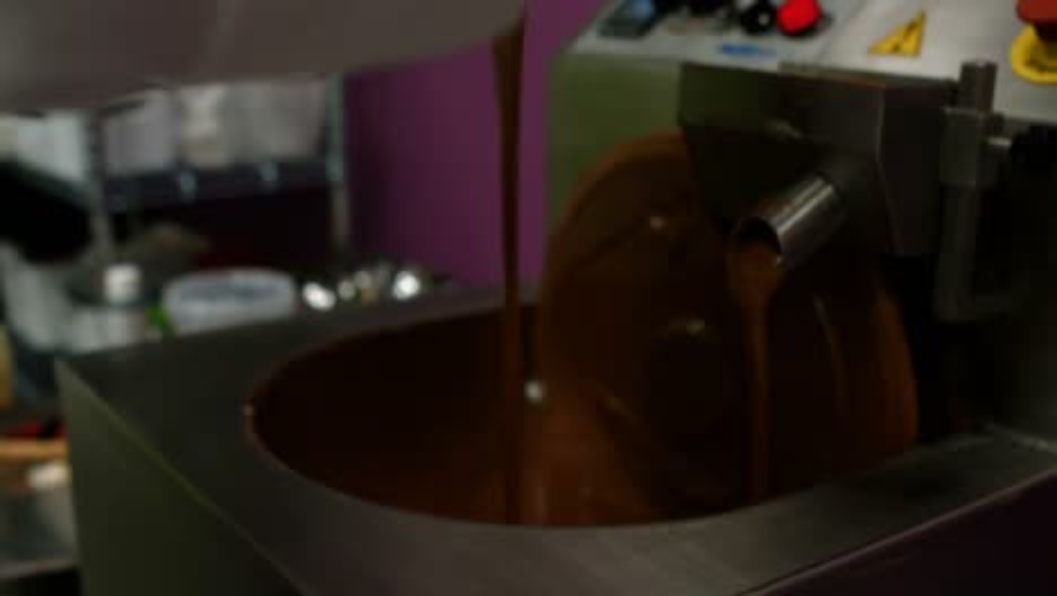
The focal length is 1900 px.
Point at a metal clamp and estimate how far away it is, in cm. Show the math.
Location: (967, 197)
Edge pixels: (963, 321), (974, 62)
Size in the image = sqrt((974 - 963)^2 + (321 - 62)^2) = 259 px
Actual size ≈ 15.3 cm
Distance from the camera = focal length * actual size / size in the image = 1900 * 15.3 / 259 = 112.2 cm
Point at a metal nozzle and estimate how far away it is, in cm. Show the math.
Location: (798, 220)
Edge pixels: (735, 240), (841, 199)
Size in the image = sqrt((841 - 735)^2 + (240 - 199)^2) = 114 px
Actual size ≈ 6.7 cm
Distance from the camera = focal length * actual size / size in the image = 1900 * 6.7 / 114 = 111.7 cm
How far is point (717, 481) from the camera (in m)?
1.328
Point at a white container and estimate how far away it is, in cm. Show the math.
Location: (229, 299)
Edge pixels: (166, 305), (294, 292)
Size in the image = sqrt((294 - 166)^2 + (305 - 292)^2) = 129 px
Actual size ≈ 16.1 cm
Distance from the camera = focal length * actual size / size in the image = 1900 * 16.1 / 129 = 237.1 cm
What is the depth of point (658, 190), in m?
1.341
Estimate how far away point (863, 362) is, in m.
1.187
